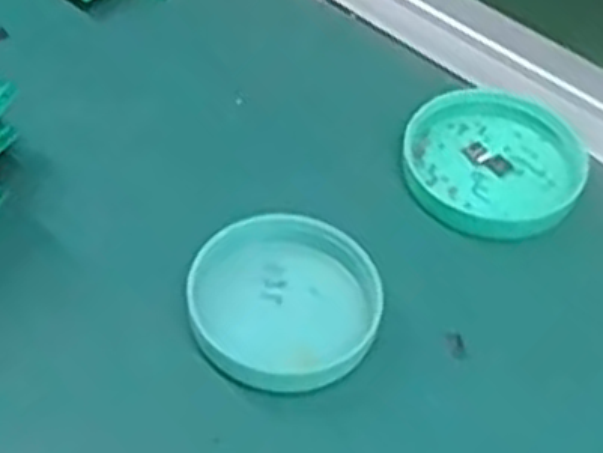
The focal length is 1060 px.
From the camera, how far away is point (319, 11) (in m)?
0.489

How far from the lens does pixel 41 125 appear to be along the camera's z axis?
42.6cm

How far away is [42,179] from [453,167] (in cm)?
16.0

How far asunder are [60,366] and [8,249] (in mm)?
58

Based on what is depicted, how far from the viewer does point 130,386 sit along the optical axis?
35.1cm

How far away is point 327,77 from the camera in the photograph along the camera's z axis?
1.503 ft

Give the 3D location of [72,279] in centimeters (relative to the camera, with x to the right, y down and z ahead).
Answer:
(-8.2, 1.9, 37.8)

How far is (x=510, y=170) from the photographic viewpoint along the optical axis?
42.4cm

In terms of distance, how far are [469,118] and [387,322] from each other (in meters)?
0.102

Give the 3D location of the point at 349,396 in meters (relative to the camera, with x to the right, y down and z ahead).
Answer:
(0.015, 0.054, 0.358)

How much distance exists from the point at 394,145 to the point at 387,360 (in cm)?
9.7

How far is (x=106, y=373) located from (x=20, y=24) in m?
0.191

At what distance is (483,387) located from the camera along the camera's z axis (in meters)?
0.363

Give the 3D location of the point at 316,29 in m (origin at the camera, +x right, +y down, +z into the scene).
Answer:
(0.007, -0.089, 0.481)

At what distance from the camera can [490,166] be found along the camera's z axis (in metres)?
0.424

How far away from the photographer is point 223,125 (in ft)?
1.420

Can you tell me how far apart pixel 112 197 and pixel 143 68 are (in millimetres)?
74

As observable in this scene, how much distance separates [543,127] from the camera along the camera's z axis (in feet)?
1.407
